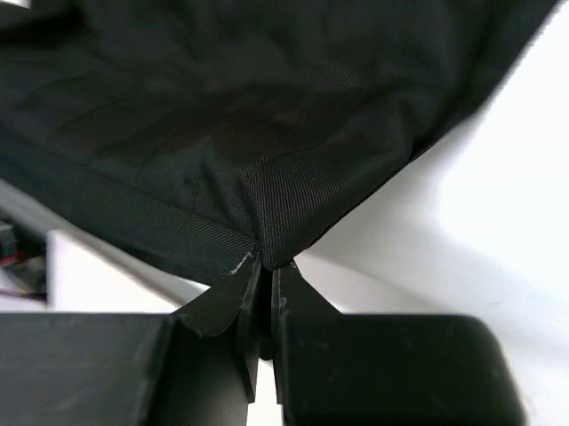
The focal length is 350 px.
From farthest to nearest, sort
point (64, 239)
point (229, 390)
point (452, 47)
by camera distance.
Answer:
1. point (64, 239)
2. point (452, 47)
3. point (229, 390)

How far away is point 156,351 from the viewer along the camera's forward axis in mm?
35

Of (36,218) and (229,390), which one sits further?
(36,218)

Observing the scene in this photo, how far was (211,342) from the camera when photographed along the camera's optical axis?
0.150 feet

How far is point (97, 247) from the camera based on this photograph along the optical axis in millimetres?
417

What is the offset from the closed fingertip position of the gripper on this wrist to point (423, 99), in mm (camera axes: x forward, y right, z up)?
(46, 85, 84)

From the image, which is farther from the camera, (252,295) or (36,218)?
(36,218)

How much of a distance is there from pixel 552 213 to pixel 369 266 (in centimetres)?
11.3

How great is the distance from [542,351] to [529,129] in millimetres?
132

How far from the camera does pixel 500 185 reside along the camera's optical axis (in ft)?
0.660

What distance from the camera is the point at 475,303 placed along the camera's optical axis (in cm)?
22.0

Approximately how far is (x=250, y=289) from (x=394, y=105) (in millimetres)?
153

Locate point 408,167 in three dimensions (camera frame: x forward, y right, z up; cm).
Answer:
(22.6, 8.0, 3.3)

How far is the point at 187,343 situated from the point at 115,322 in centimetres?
1.2

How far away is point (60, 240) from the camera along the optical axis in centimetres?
44.8

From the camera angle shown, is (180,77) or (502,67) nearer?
(502,67)

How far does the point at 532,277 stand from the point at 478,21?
14.7 cm

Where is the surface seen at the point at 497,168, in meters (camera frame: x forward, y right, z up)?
(0.201, 0.124, 0.029)

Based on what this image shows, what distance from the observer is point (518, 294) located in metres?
0.207

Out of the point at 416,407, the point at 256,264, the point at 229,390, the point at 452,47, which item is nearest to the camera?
the point at 416,407

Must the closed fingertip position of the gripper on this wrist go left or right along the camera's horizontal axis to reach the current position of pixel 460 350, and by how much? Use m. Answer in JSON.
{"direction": "right", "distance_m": 0.023}

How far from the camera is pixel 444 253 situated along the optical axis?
0.224 m

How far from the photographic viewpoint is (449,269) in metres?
0.224

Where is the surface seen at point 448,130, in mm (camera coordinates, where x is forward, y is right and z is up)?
(197, 93, 50)

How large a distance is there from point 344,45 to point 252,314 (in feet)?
0.620

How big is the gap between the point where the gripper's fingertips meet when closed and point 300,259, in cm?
13.1

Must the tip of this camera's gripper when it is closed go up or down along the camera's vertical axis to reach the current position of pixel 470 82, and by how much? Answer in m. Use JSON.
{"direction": "up", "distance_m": 0.092}
